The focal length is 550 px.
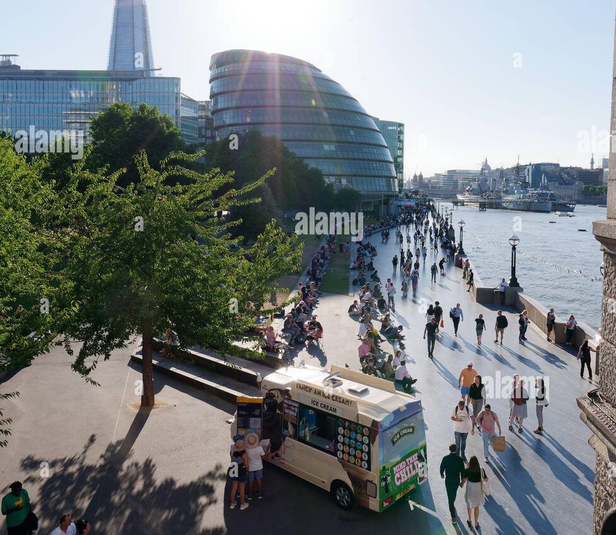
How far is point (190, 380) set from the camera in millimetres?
16098

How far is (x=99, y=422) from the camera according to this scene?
43.6ft

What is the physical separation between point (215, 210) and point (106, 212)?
290 centimetres

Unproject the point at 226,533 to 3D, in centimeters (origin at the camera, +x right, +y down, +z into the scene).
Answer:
(-126, 411, 866)

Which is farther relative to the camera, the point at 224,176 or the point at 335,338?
the point at 335,338

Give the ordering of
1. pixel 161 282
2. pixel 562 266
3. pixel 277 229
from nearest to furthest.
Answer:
1. pixel 161 282
2. pixel 277 229
3. pixel 562 266

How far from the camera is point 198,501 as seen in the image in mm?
9614

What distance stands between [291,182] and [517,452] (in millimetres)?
43536

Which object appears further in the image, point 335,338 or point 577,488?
point 335,338

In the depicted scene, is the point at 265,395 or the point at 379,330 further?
the point at 379,330

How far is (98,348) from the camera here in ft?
41.6

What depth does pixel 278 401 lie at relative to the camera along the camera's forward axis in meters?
10.3

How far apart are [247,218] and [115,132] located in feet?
55.5

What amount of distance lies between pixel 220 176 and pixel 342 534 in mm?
9126

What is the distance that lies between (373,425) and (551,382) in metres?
9.38

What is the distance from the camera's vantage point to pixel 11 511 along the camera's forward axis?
306 inches

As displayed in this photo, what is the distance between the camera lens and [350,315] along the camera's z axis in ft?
81.1

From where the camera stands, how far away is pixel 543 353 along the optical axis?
62.0ft

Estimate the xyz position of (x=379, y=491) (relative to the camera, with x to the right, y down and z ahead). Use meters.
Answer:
(1.13, 3.51, 8.64)

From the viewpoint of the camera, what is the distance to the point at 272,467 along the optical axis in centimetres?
1085

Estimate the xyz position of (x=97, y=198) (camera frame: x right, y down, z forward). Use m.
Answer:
(-5.16, -1.70, 13.66)

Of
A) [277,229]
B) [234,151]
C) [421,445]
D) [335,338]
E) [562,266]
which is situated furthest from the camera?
[562,266]

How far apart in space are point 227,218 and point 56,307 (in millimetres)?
34318
